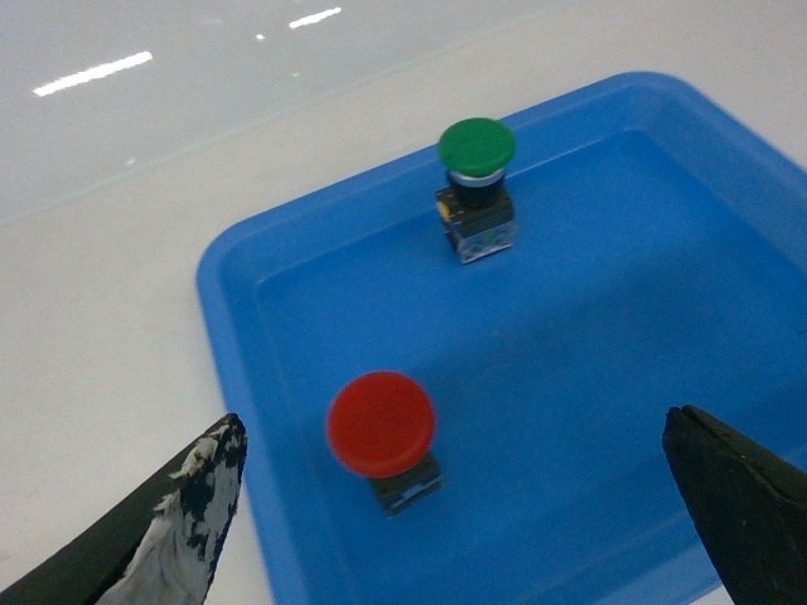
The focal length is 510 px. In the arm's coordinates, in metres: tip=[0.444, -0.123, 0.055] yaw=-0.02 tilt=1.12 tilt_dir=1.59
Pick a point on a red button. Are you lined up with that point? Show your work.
Red button: pixel (381, 425)
Going straight down, the gripper lands at: (469, 543)
Error right in the picture ≈ -0.029 m
Error up in the picture ≈ 0.028 m
Picture right, in the arm's axes = (cos(yaw), sin(yaw)) = (cos(-0.02), sin(-0.02)) = (1.000, -0.020)
Picture up, in the arm's axes = (-sin(yaw), cos(yaw)) = (0.020, 1.000)
Move = error right * picture right + error up * picture up = -0.029 * (1.000, -0.020) + 0.028 * (0.020, 1.000) = (-0.028, 0.029) m
Target = tip + move = (0.444, -0.123) + (-0.028, 0.029) = (0.416, -0.094) m
Distance to move = sqrt((-0.028)^2 + 0.029^2) = 0.040 m
Lined up (within 0.02 m)? 0.040 >= 0.02, so no
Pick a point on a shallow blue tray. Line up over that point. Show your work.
Shallow blue tray: pixel (225, 294)
Going straight down, the gripper lands at: (469, 543)
Error right in the picture ≈ -0.125 m
Error up in the picture ≈ 0.126 m
Picture right, in the arm's axes = (cos(yaw), sin(yaw)) = (cos(-0.02), sin(-0.02)) = (1.000, -0.020)
Picture up, in the arm's axes = (-sin(yaw), cos(yaw)) = (0.020, 1.000)
Move = error right * picture right + error up * picture up = -0.125 * (1.000, -0.020) + 0.126 * (0.020, 1.000) = (-0.122, 0.129) m
Target = tip + move = (0.444, -0.123) + (-0.122, 0.129) = (0.322, 0.006) m
Distance to move = sqrt((-0.122)^2 + 0.129^2) = 0.178 m
Lined up before moving (within 0.02 m)? 0.178 >= 0.02, so no
